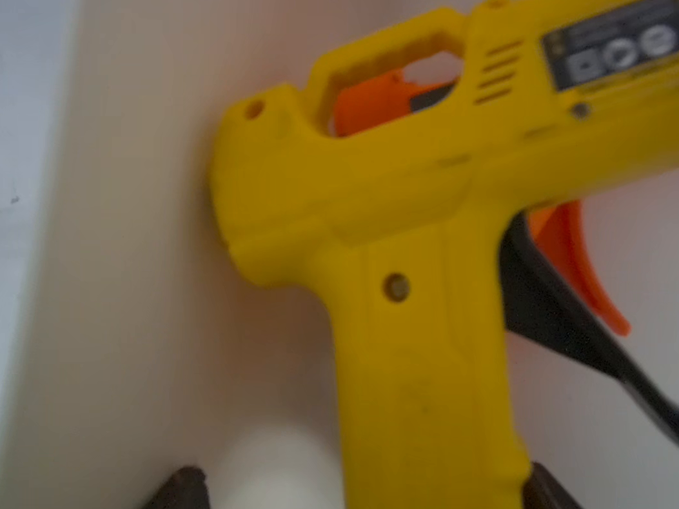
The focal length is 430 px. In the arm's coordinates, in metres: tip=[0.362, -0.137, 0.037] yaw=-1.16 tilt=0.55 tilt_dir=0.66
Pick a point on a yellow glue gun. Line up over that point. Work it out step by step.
Yellow glue gun: pixel (618, 71)
Spot straight below the gripper: (347, 481)
Gap right in the image ~ 0.044 m
Gap up in the image ~ 0.071 m
Image right, in the arm's axes = (cos(yaw), sin(yaw)) = (cos(-1.16), sin(-1.16)) = (0.399, -0.917)
Image up, in the arm's axes = (-sin(yaw), cos(yaw)) = (0.917, 0.399)
Move = gap right * image right + gap up * image up = 0.044 * (0.399, -0.917) + 0.071 * (0.917, 0.399) = (0.083, -0.012) m
Target = tip + move = (0.362, -0.137) + (0.083, -0.012) = (0.445, -0.149) m
Length of the move = sqrt(0.083**2 + (-0.012)**2) = 0.084 m
Lined up before the move (within 0.02 m)? 0.084 >= 0.02, so no
